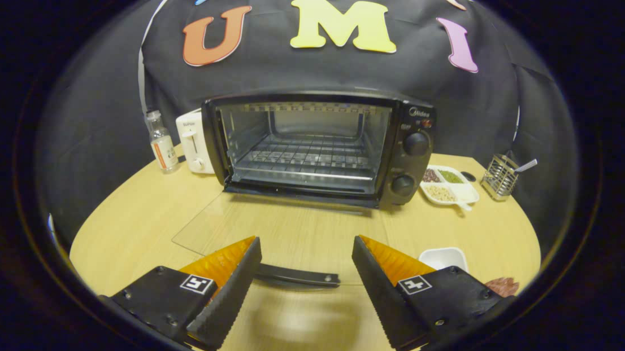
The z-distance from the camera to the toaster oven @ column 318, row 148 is 402 millimetres.
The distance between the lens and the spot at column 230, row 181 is 304 millimetres.
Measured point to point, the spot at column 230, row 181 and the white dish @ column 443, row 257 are 354 millimetres apart.
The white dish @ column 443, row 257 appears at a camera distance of 149 millimetres.
